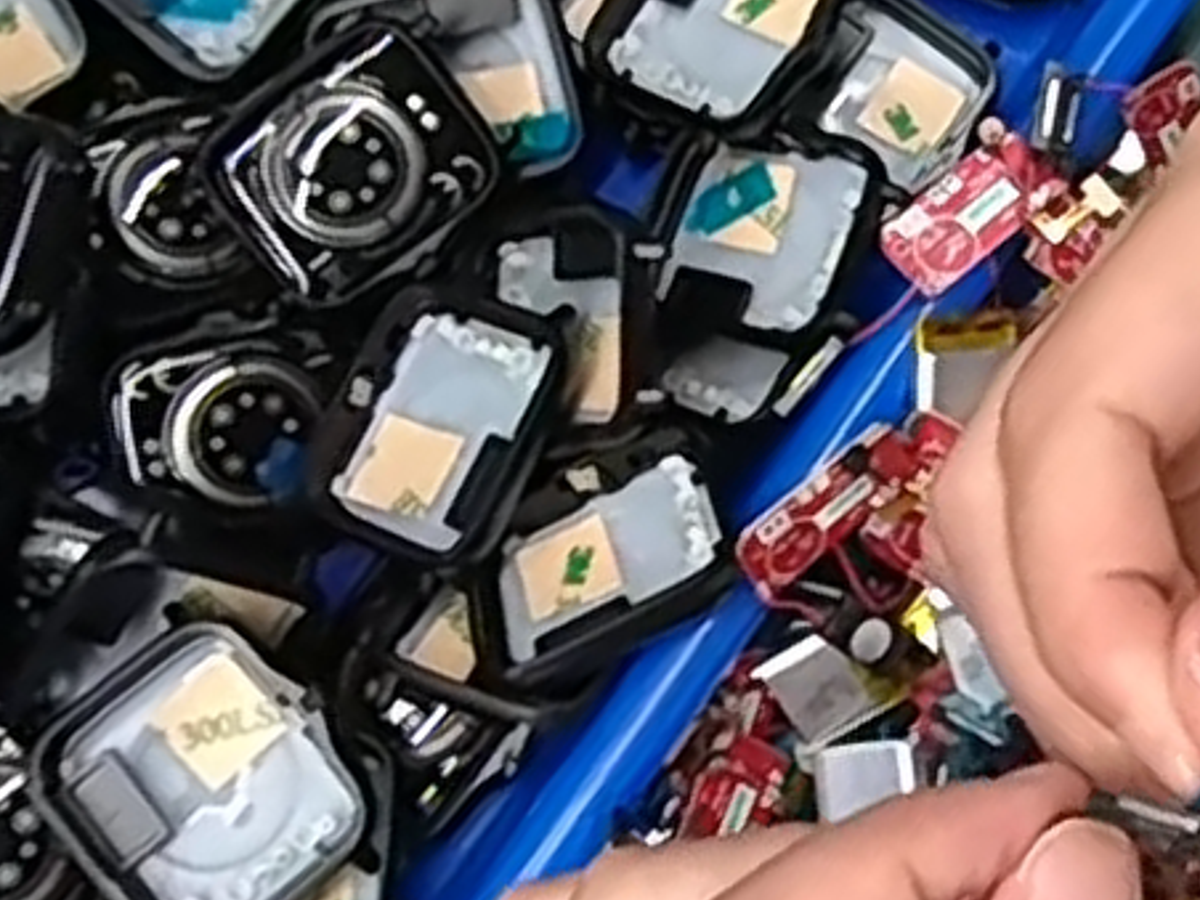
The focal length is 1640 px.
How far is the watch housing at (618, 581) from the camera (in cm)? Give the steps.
Edges: (482, 634), (712, 497)
True size ≈ 4.0 cm
Apparent size = √((712 − 482)² + (634 − 497)²) = 268 px
Depth = focal length × true size ÷ apparent size = 1640 × 4.0 ÷ 268 = 24.5 cm
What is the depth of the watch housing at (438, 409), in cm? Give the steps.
Edges: (492, 302), (377, 549)
True size ≈ 4.3 cm
Apparent size = √((492 − 377)² + (549 − 302)²) = 272 px
Depth = focal length × true size ÷ apparent size = 1640 × 4.3 ÷ 272 = 25.9 cm
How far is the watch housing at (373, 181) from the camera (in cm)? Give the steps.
Edges: (252, 247), (462, 90)
True size ≈ 4.2 cm
Apparent size = √((462 − 252)² + (247 − 90)²) = 262 px
Depth = focal length × true size ÷ apparent size = 1640 × 4.2 ÷ 262 = 26.3 cm
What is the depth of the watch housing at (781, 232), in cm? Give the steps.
Edges: (656, 230), (872, 230)
True size ≈ 3.6 cm
Apparent size = 872 − 656 = 216 px
Depth = focal length × true size ÷ apparent size = 1640 × 3.6 ÷ 216 = 27.3 cm
